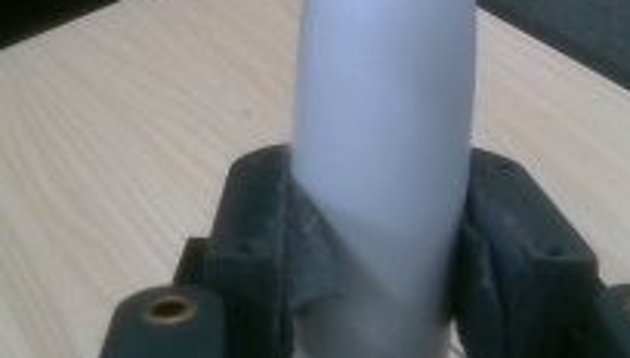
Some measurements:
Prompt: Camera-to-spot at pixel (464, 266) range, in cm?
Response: 9.1

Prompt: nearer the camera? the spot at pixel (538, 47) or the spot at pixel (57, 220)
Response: spot at pixel (57, 220)

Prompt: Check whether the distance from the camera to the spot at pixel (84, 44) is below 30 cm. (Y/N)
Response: N

